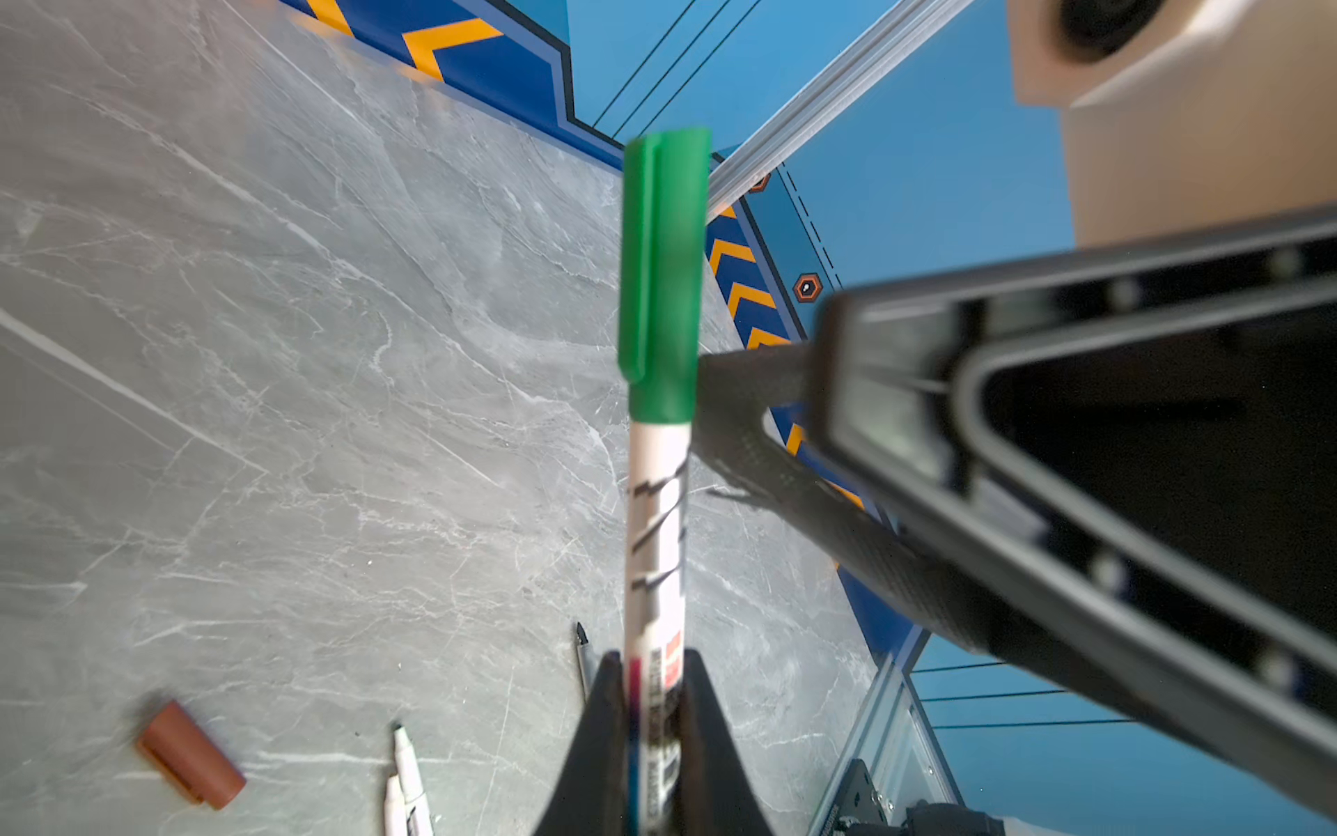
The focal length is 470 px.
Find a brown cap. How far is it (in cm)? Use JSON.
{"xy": [174, 744], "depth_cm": 17.4}
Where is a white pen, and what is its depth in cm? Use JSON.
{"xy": [415, 799], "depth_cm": 22.1}
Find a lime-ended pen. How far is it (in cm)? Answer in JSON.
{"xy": [666, 164], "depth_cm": 6.6}
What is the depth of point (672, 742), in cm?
7.6
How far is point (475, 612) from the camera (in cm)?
28.1
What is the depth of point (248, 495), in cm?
22.5
